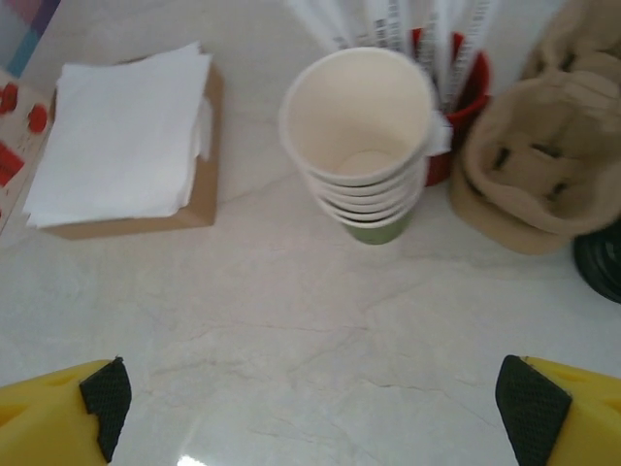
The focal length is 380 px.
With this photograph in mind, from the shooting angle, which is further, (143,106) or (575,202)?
(143,106)

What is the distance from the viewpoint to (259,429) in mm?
362

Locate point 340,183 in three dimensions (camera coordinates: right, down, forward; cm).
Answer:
(2.0, -3.0, 22.0)

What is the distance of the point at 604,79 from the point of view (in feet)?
0.891

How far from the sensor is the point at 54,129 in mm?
460

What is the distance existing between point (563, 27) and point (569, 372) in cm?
32.1

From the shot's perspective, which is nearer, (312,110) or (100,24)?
(312,110)

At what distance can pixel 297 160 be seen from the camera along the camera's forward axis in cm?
22.6

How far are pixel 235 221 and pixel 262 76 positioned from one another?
0.645ft

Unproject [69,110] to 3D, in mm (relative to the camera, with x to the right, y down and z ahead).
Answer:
(-291, -152, 464)

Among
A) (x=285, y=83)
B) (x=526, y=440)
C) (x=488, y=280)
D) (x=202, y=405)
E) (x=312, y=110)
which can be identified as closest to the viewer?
(x=526, y=440)

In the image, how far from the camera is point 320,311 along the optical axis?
38.1 cm

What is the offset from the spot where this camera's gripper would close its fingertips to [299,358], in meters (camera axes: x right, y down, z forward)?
(-0.008, 0.086, 0.279)

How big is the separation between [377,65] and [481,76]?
11.6cm

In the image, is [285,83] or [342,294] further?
[285,83]

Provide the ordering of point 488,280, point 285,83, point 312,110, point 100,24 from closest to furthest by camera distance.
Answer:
point 312,110 < point 488,280 < point 285,83 < point 100,24

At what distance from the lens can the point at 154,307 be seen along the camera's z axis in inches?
16.79

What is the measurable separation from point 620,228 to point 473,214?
0.114 meters

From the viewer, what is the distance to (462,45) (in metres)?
0.299

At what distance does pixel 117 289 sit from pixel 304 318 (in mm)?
228

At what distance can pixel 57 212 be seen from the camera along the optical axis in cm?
42.0

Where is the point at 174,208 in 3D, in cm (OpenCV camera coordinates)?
(-13.3, -2.6, 38.3)

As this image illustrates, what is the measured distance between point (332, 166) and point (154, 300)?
0.914 feet

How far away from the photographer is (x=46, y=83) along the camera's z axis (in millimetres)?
586

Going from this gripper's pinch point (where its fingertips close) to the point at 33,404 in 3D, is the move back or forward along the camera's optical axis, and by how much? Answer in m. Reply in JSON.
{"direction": "back", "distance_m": 0.024}

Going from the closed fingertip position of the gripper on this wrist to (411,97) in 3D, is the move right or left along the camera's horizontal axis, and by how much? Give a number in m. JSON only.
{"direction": "right", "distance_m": 0.062}

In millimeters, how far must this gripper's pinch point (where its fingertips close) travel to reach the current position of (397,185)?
159
